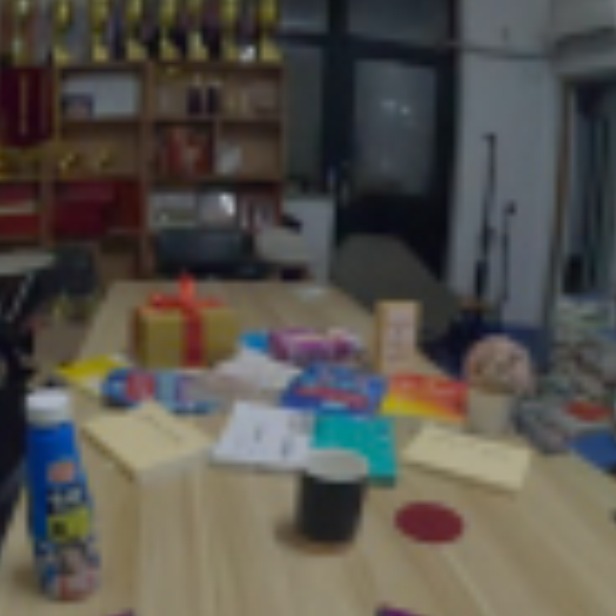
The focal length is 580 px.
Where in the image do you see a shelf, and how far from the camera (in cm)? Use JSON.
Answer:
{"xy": [137, 130], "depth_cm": 336.0}

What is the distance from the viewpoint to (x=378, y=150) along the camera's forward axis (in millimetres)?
3874

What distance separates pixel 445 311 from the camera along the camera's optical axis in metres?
3.268

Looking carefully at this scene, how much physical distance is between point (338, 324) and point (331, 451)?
3.270 feet

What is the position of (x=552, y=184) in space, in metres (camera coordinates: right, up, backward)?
(1.892, 1.006, -4.204)

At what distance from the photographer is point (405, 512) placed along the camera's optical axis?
739 mm

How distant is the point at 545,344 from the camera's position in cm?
415.3

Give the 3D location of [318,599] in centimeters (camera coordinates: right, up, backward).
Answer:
(1.4, -30.0, -55.5)

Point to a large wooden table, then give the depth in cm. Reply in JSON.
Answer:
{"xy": [264, 585], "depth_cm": 57.3}

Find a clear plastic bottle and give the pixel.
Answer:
(63,498)

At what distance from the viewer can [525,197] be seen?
13.712ft

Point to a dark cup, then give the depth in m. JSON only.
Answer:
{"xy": [331, 505], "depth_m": 0.632}

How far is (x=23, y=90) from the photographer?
3.011 meters

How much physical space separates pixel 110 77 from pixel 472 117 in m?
2.442

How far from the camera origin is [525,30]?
3817mm

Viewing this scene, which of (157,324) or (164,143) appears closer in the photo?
(157,324)

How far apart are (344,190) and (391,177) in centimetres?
35.1

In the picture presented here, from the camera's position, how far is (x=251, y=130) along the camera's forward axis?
3547 millimetres

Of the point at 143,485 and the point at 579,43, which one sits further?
the point at 579,43

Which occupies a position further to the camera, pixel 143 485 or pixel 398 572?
pixel 143 485

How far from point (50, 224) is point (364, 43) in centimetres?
233.9
